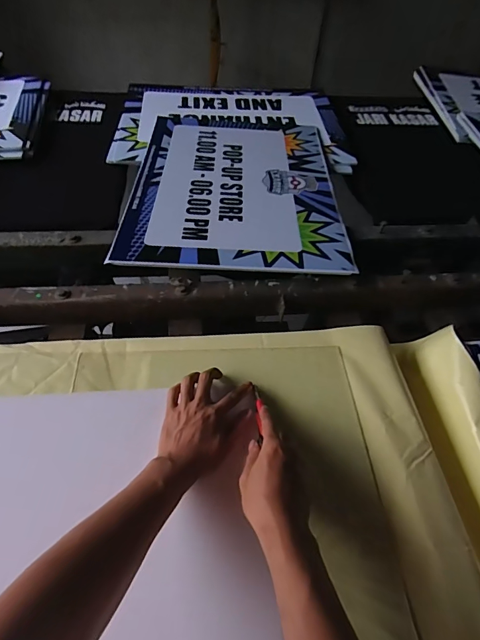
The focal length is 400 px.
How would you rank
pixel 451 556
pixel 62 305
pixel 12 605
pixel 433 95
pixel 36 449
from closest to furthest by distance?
1. pixel 12 605
2. pixel 451 556
3. pixel 36 449
4. pixel 62 305
5. pixel 433 95

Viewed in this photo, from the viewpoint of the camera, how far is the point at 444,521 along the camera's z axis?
1.624ft

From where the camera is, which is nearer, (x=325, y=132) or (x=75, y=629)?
(x=75, y=629)

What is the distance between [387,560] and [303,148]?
2.860ft

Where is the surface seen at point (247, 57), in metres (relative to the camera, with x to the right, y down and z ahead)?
(0.046, -1.579, 2.381)

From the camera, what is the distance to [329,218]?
78.0cm

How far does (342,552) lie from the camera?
0.484m

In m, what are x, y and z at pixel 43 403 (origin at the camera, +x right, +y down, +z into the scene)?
(-0.286, 0.121, 0.577)

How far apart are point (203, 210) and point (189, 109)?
478 millimetres

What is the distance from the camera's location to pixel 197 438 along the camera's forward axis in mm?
499

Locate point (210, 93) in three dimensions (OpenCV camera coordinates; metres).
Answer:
(-0.086, -0.659, 1.151)

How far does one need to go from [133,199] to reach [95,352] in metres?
0.337

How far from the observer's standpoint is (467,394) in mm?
614

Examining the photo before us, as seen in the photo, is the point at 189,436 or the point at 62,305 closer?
the point at 189,436

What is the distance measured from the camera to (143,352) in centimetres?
63.4

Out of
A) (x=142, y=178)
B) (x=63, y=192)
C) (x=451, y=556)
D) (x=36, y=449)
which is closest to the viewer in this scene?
(x=451, y=556)

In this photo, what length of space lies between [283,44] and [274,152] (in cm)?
181.5

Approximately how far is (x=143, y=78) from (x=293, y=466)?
269.1 cm

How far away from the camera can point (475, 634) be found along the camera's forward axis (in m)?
0.430

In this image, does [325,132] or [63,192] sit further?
[325,132]

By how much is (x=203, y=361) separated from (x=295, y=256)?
24.6 centimetres

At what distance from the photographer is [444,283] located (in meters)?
0.711

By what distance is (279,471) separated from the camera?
425mm
